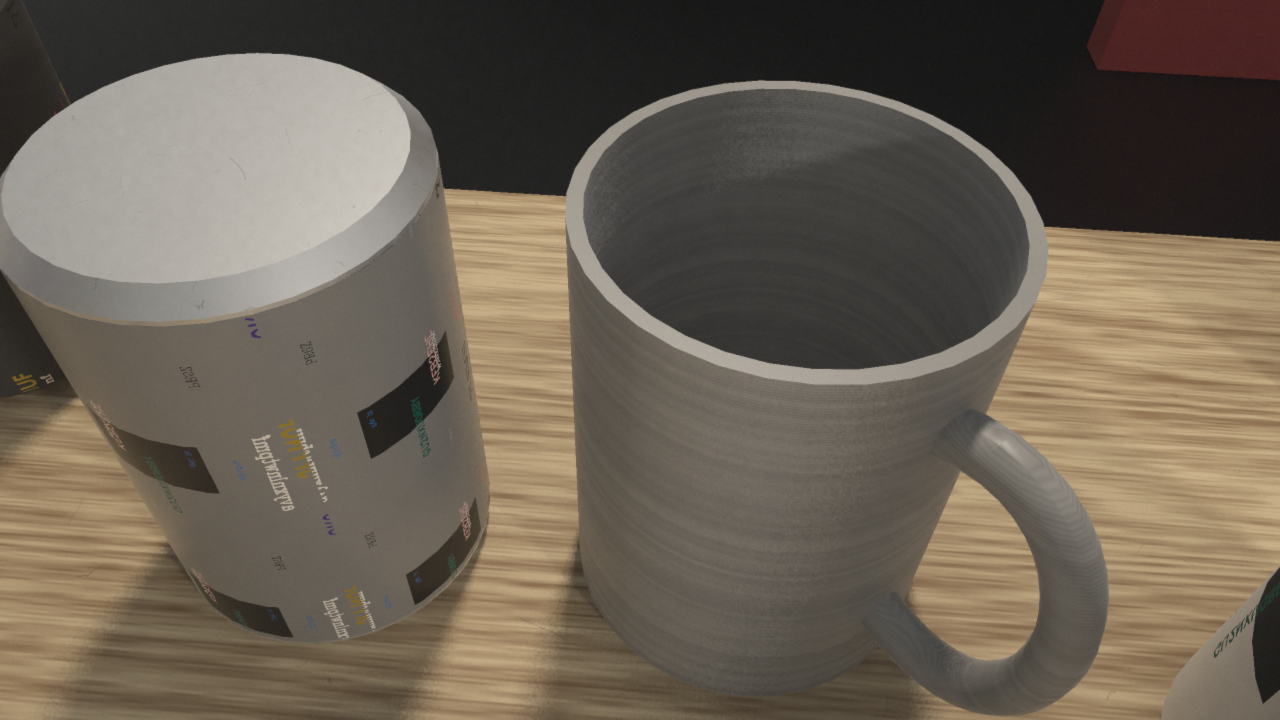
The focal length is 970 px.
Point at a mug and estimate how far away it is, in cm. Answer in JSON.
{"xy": [798, 468], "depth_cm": 15.3}
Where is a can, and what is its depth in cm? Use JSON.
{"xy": [263, 330], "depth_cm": 14.8}
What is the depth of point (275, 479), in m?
0.173
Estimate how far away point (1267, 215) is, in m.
1.346
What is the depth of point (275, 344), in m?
0.151
